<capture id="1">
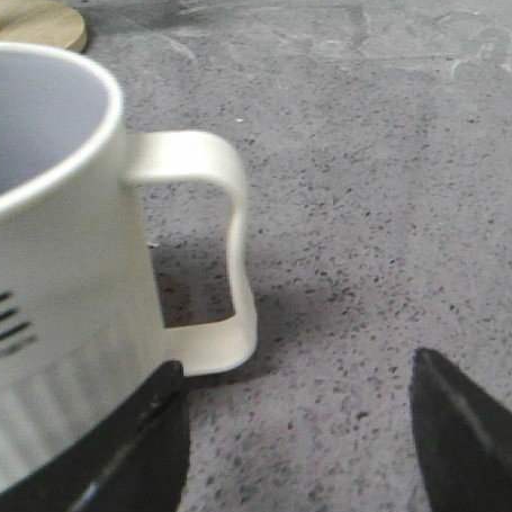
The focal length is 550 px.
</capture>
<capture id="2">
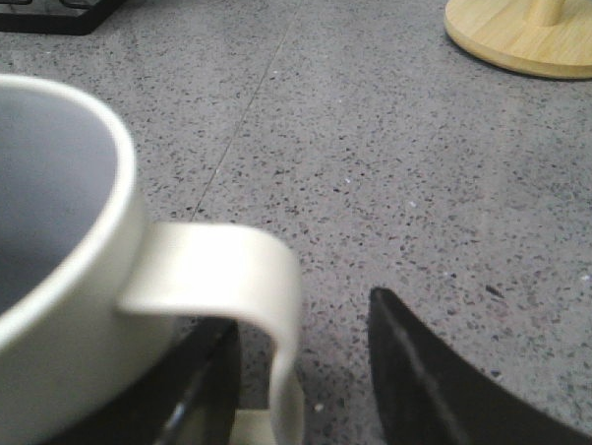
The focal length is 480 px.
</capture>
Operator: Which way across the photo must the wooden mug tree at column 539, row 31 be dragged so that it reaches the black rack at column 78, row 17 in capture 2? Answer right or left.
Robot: Left
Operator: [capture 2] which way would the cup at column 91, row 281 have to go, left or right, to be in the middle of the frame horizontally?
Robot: Right
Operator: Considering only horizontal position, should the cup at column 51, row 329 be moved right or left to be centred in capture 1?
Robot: Right
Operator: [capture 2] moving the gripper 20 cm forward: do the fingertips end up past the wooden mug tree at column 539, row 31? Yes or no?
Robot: No
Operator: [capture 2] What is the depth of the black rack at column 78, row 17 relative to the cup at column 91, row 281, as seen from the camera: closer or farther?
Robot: Farther
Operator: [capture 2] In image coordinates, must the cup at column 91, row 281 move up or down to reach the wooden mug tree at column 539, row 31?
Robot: Up
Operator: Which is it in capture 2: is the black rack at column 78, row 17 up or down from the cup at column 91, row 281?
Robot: Up
